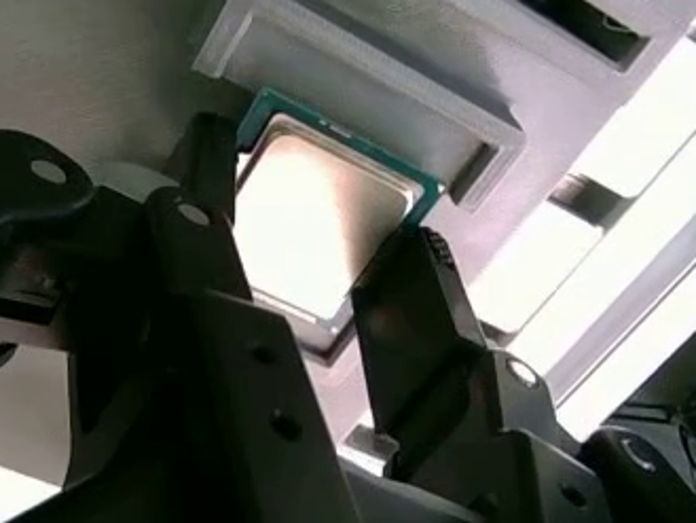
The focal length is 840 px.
Query: What depth does the camera see the spot at pixel <409, 253> at in millimeters? No need to be exact.
Result: 156 millimeters or so.
Query: Compute the depth difference, the spot at pixel <66, 96> minus the spot at pixel <193, 322>. Give it in millimeters. No need to be exact.
Result: Looks like 60 millimeters.
Query: From this vantage point, how far off is the spot at pixel <665, 333> in millimeters? No need to be exact.
Result: Close to 202 millimeters.
